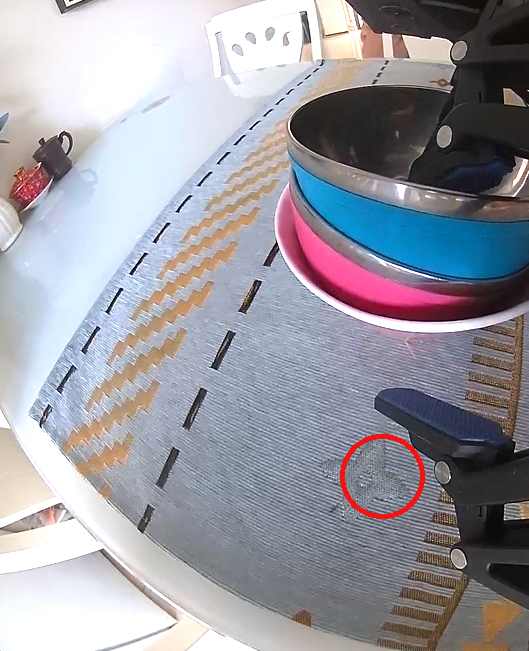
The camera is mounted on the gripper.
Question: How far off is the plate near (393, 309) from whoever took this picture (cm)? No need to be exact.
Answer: 10 centimeters

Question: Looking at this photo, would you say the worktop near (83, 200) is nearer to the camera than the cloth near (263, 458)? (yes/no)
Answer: no

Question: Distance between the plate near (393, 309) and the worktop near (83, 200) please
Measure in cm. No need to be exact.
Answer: 50 centimeters

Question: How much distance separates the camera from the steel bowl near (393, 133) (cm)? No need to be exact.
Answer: 14 centimeters

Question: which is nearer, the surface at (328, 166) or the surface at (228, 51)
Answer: the surface at (328, 166)

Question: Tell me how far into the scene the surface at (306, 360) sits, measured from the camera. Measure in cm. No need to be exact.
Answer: 17 centimeters

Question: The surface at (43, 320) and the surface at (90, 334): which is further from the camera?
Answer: the surface at (43, 320)

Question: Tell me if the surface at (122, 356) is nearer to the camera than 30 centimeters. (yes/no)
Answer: yes

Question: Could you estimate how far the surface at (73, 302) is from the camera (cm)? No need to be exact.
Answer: 28 centimeters

